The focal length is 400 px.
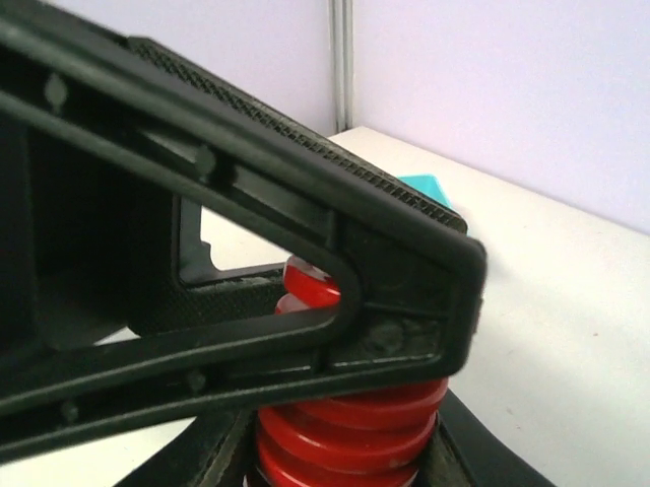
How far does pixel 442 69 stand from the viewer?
0.62m

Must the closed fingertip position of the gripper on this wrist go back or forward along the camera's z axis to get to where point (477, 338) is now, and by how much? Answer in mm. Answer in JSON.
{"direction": "forward", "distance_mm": 290}

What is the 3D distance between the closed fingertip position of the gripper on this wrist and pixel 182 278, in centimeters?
4.4

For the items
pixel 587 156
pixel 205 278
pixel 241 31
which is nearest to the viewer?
pixel 205 278

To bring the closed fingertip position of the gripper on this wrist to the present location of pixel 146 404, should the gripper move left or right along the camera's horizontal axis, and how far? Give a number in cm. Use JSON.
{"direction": "left", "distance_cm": 2.6}

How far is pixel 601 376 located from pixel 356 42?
2.202 ft

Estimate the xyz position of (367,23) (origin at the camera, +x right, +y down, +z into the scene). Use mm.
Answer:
(73, -399, 711)

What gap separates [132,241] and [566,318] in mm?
430

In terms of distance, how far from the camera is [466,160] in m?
0.65

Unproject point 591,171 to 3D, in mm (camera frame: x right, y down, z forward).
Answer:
(337, -93, 500)

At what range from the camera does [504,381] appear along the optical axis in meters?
0.34

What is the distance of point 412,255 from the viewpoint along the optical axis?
0.164 ft

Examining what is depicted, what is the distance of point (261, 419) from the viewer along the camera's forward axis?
0.06 m

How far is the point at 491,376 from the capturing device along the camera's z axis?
0.35 m

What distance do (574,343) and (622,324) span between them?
0.207ft

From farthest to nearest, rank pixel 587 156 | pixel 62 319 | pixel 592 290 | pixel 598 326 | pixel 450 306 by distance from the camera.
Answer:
pixel 587 156 > pixel 592 290 > pixel 598 326 > pixel 62 319 > pixel 450 306

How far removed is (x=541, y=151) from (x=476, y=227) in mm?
140

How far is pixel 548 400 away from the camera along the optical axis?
32.9 cm

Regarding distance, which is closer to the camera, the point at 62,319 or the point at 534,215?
the point at 62,319

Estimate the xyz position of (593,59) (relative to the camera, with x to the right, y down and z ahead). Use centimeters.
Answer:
(30.6, -21.3, 45.0)

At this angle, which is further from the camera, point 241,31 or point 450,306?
point 241,31

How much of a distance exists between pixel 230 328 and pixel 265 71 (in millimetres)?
731

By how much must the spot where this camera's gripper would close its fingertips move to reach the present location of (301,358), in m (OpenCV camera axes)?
(-0.004, -0.017, -0.040)

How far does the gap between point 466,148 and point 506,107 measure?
9.6 centimetres

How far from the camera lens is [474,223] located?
21.50 inches

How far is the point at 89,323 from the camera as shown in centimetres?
8.8

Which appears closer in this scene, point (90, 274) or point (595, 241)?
point (90, 274)
